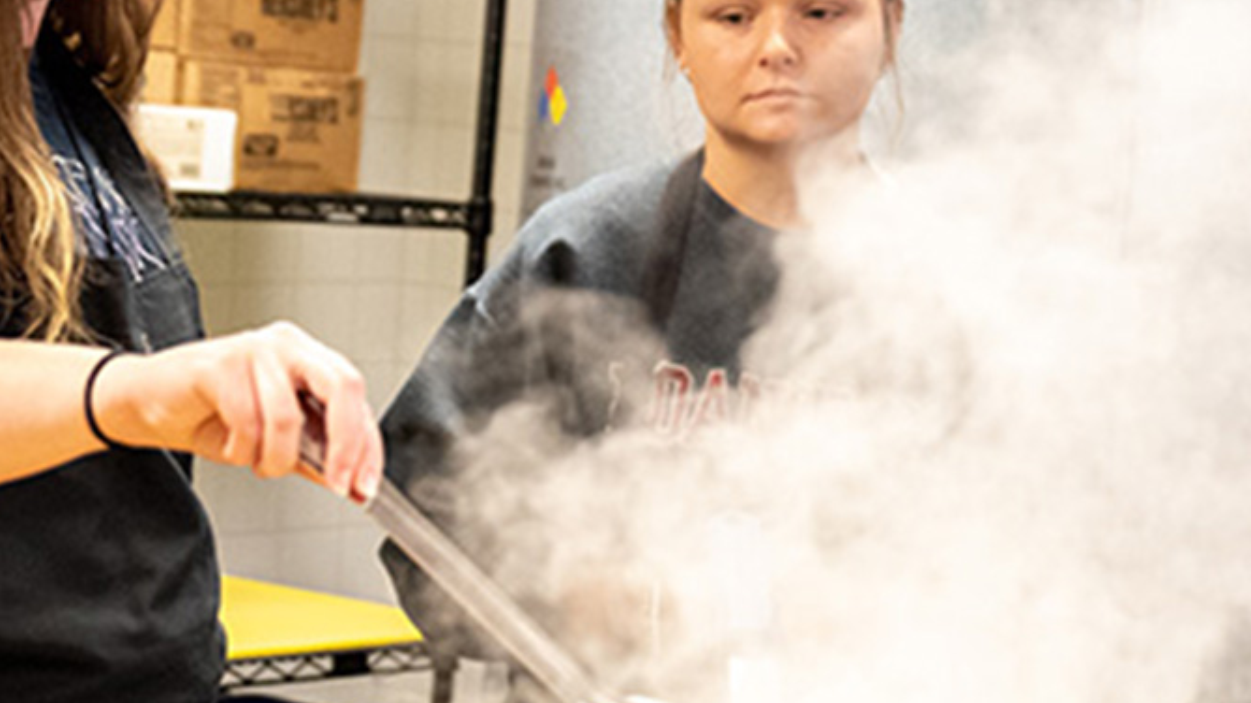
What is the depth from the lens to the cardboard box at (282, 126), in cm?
322.5
